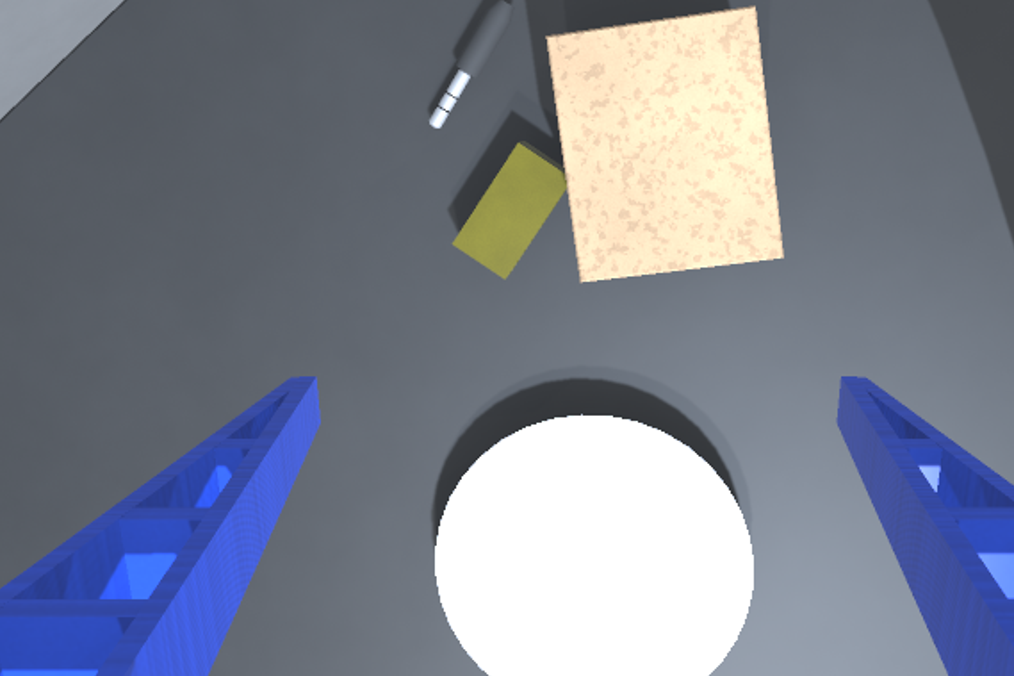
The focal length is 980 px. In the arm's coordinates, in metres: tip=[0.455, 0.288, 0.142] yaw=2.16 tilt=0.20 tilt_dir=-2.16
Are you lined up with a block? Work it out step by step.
Block: at (512, 209)
Spot straight below the gripper: (618, 241)
Error right in the picture ≈ -0.052 m
Error up in the picture ≈ 0.003 m
Picture right, in the arm's axes = (cos(yaw), sin(yaw)) = (cos(2.16), sin(2.16)) = (-0.556, 0.831)
Picture up, in the arm's axes = (-sin(yaw), cos(yaw)) = (-0.831, -0.556)
Move = error right × picture right + error up × picture up = -0.052 × (-0.556, 0.831) + 0.003 × (-0.831, -0.556) = (0.026, -0.045) m
Goal = tip + move = (0.455, 0.288) + (0.026, -0.045) = (0.481, 0.243) m
Length of the move = √(0.026² + (-0.045)²) = 0.052 m
Lined up (within 0.02 m)? 0.052 ≥ 0.02, so no
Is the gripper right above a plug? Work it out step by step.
Plug: at (474, 56)
Spot straight below the gripper: (618, 241)
Error right in the picture ≈ -0.069 m
Error up in the picture ≈ 0.073 m
Picture right, in the arm's axes = (cos(yaw), sin(yaw)) = (cos(2.16), sin(2.16)) = (-0.556, 0.831)
Picture up, in the arm's axes = (-sin(yaw), cos(yaw)) = (-0.831, -0.556)
Move = error right × picture right + error up × picture up = -0.069 × (-0.556, 0.831) + 0.073 × (-0.831, -0.556) = (-0.022, -0.098) m
Goal = tip + move = (0.455, 0.288) + (-0.022, -0.098) = (0.433, 0.190) m
Length of the move = √((-0.022)² + (-0.098)²) = 0.100 m
Lined up (within 0.02 m)? 0.100 ≥ 0.02, so no
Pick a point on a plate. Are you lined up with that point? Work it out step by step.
Plate: at (594, 564)
Spot straight below the gripper: (618, 241)
Error right in the picture ≈ -0.014 m
Error up in the picture ≈ -0.176 m
Picture right, in the arm's axes = (cos(yaw), sin(yaw)) = (cos(2.16), sin(2.16)) = (-0.556, 0.831)
Picture up, in the arm's axes = (-sin(yaw), cos(yaw)) = (-0.831, -0.556)
Move = error right × picture right + error up × picture up = -0.014 × (-0.556, 0.831) + (-0.176) × (-0.831, -0.556) = (0.154, 0.086) m
Goal = tip + move = (0.455, 0.288) + (0.154, 0.086) = (0.609, 0.374) m
Length of the move = √(0.154² + 0.086²) = 0.176 m
Lined up (within 0.02 m)? 0.176 ≥ 0.02, so no
